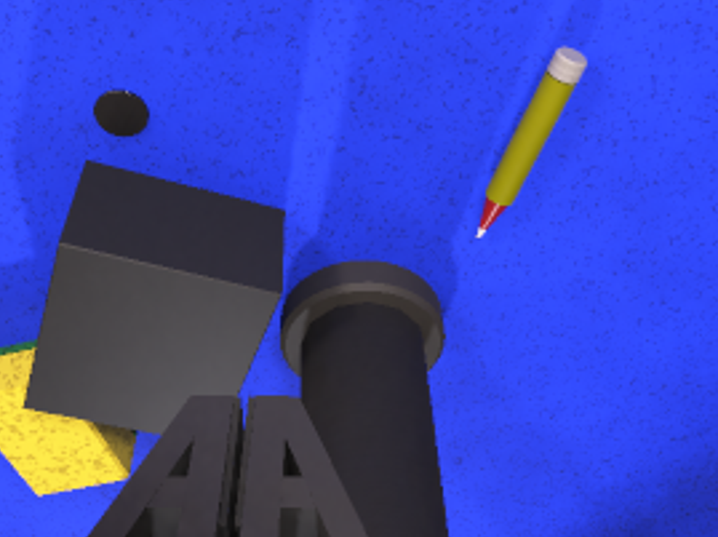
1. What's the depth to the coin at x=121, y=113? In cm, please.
41cm.
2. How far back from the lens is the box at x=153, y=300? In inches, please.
16in.
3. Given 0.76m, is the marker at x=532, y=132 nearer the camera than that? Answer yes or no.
Yes.
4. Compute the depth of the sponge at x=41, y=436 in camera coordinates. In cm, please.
52cm.
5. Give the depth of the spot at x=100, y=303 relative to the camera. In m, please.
0.41m.
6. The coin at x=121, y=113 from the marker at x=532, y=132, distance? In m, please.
0.19m.
